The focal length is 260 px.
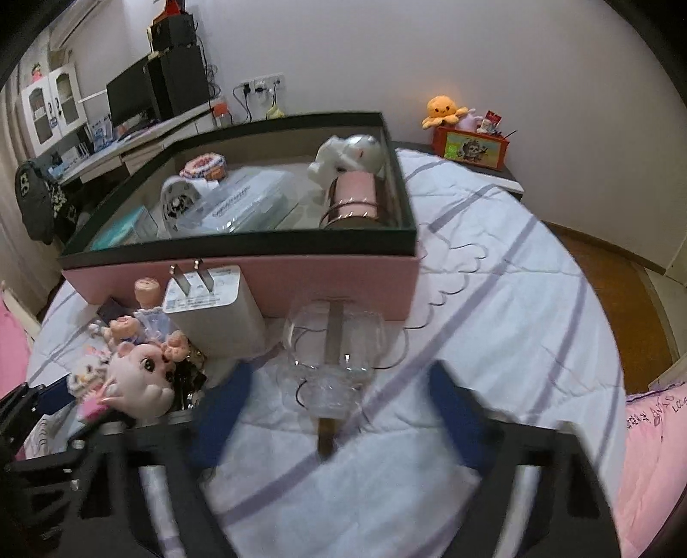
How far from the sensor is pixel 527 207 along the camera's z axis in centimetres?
121.7

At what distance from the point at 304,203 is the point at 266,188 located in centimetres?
4.5

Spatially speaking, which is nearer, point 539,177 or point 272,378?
point 272,378

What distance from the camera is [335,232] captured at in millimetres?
105

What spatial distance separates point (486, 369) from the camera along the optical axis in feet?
0.386

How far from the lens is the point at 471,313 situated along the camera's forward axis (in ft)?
0.459

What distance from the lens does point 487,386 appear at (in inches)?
4.40

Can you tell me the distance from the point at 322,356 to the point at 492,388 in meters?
0.089

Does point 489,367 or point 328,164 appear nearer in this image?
point 489,367

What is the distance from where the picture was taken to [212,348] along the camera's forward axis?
0.410 feet

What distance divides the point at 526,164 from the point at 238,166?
1468 millimetres

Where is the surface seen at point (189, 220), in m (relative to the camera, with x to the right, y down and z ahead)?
(-0.107, -0.054, 0.164)

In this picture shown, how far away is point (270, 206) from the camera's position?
179 mm

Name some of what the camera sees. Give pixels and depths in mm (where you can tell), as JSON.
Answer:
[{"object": "glass bottle", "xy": [333, 356]}, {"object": "orange plush", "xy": [442, 110], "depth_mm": 846}, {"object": "pink cylinder", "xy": [357, 202], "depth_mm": 139}]

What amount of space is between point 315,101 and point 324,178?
1.216 m

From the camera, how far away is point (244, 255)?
4.48 inches

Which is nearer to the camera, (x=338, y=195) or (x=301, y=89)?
(x=338, y=195)

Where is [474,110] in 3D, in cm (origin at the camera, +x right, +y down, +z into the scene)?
(59.1, -79.7, 82.8)
